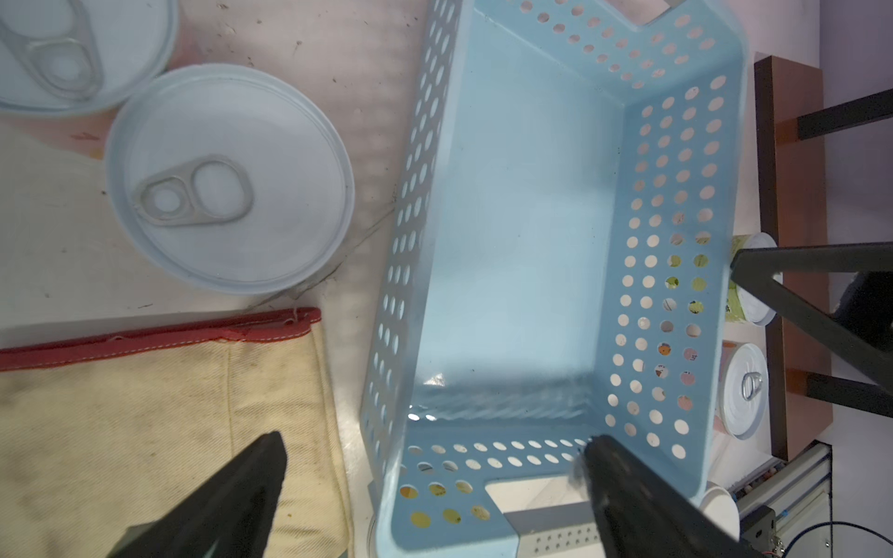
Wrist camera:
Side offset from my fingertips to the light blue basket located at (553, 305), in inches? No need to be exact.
right: 4 inches
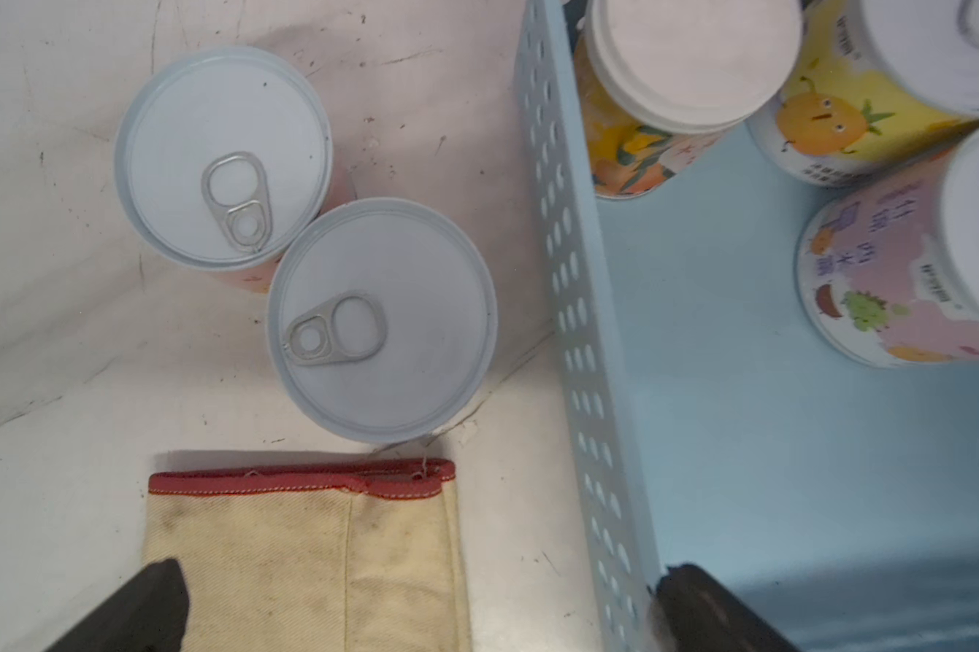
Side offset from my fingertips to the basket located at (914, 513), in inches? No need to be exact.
right: 8 inches
